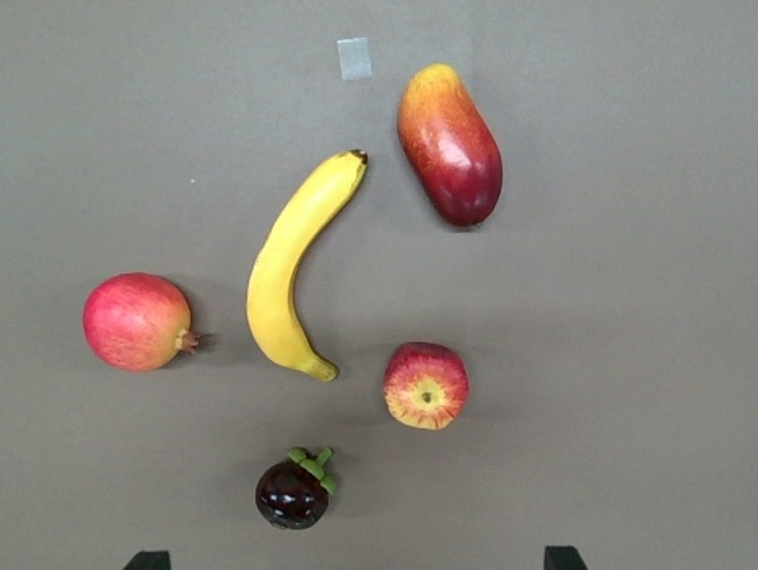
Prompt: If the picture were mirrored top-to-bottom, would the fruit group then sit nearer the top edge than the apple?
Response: yes

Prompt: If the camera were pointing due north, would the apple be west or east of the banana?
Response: east

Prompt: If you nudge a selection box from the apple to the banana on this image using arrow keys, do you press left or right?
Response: left

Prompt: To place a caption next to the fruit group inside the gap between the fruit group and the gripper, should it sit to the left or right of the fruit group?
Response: right

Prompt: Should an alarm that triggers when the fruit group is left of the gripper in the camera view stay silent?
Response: no

